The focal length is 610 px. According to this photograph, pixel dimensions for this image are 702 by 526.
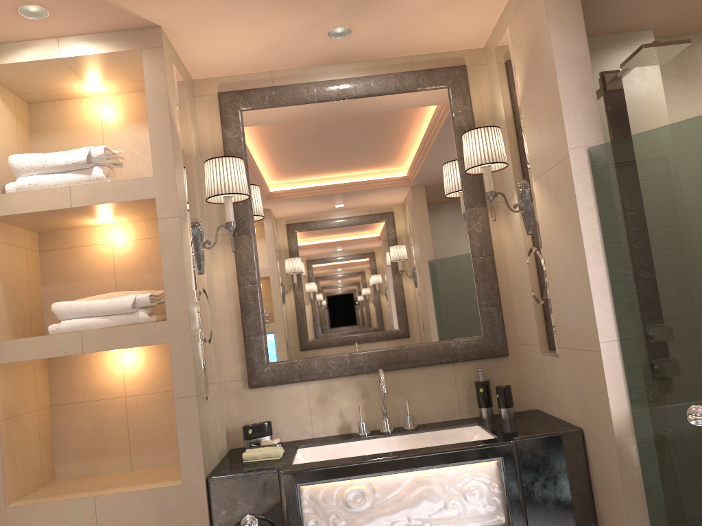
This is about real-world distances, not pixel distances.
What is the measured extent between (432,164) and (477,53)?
57 centimetres

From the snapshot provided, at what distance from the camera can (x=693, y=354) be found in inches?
168

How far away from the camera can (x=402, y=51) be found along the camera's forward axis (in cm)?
272

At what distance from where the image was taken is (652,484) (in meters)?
3.74

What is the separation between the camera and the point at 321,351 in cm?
262

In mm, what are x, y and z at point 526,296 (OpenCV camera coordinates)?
(752, 146, 2611)

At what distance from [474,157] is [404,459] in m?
1.18

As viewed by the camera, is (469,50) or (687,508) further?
(687,508)

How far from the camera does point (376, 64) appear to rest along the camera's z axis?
277 cm

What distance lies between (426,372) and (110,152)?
1566 millimetres

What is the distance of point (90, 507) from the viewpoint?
6.82ft

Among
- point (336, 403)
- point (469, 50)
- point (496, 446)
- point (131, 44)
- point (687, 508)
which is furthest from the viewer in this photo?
point (687, 508)

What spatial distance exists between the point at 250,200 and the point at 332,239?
1.31 feet

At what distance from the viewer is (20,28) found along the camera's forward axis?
2.15 meters

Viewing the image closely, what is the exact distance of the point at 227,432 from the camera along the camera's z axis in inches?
101

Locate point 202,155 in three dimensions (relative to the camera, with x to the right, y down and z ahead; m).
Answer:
(-0.66, -0.48, 2.71)

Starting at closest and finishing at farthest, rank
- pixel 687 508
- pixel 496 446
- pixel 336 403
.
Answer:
pixel 496 446 < pixel 336 403 < pixel 687 508

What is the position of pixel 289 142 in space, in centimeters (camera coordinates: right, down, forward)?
(-27, -54, 271)

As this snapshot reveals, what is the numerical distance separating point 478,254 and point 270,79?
1220 mm

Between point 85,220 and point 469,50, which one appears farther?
point 469,50

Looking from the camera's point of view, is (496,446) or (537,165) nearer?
(496,446)

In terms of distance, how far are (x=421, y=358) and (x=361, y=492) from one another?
699 millimetres

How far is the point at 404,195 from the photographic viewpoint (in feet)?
8.85
